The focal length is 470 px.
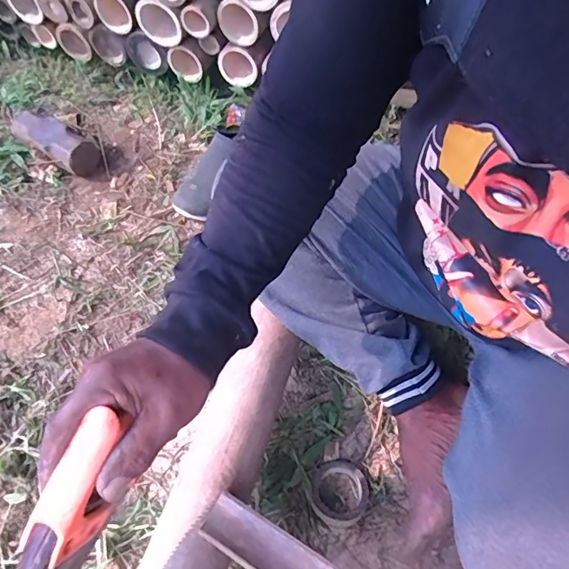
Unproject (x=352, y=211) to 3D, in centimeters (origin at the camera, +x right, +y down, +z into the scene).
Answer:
(7.5, -7.9, 51.7)

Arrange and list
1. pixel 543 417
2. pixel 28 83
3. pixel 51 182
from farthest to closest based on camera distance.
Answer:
pixel 28 83 → pixel 51 182 → pixel 543 417

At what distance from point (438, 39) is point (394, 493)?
20.60 inches

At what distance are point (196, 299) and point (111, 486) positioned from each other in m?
0.134

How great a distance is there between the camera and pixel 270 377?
55.4 cm

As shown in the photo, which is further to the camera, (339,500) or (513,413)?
(339,500)

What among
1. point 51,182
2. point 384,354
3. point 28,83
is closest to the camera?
point 384,354

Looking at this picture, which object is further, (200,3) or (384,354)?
(200,3)

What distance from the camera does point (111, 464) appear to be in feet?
0.983

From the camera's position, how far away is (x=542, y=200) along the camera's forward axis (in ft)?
0.786

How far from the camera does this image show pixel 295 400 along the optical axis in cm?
64.6

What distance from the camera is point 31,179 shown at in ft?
2.947

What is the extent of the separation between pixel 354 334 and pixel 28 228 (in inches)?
24.26

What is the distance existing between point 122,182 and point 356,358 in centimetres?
56.7

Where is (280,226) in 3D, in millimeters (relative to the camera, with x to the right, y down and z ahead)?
(-3, -46, 374)

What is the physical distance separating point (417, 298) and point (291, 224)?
0.232 m

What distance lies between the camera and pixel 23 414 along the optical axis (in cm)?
64.1

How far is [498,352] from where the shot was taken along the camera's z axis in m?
0.398

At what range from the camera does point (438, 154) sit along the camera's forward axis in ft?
0.893

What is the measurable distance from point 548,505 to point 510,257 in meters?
0.131

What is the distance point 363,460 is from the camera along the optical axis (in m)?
0.609

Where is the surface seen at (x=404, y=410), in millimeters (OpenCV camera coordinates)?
(144, 151, 568)

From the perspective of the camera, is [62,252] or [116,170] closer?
[62,252]
